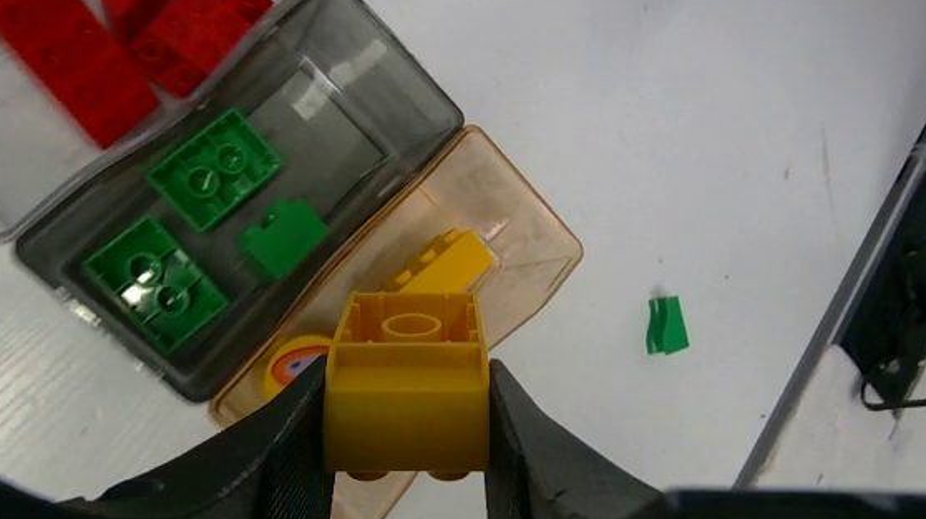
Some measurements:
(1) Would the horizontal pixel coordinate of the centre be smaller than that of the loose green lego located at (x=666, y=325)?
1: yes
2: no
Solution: 1
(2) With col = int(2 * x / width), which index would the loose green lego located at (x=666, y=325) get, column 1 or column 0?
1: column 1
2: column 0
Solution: 1
